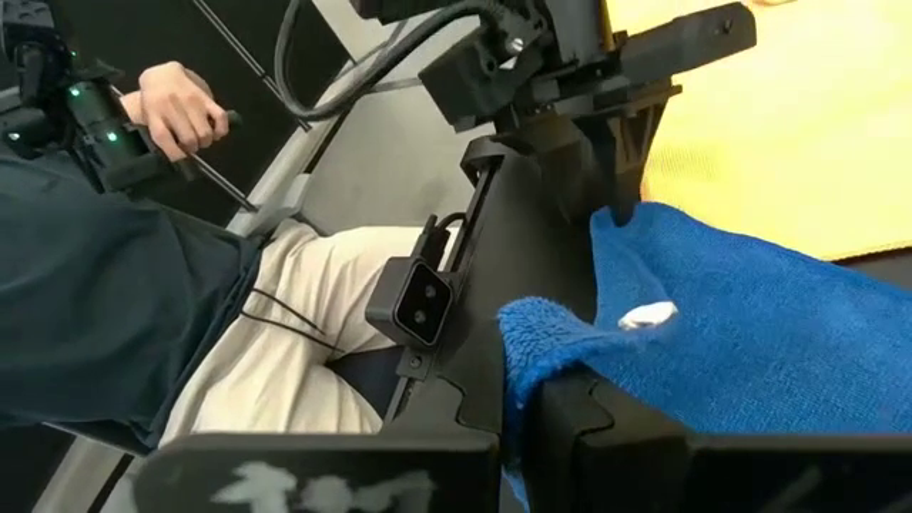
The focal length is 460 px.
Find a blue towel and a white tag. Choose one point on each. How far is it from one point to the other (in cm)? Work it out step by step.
Blue towel: pixel (549, 339), depth: about 8.8 cm
White tag: pixel (649, 317), depth: about 23.7 cm
Difference across the image: about 8.2 cm
Depth difference = 23.7 - 8.8 = 14.9 cm
Distance = sqrt(difference across the image^2 + depth difference^2) = sqrt(8.2^2 + 14.9^2) = 17.0 cm
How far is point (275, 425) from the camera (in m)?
0.63
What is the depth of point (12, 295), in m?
0.61
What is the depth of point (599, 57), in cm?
20.6
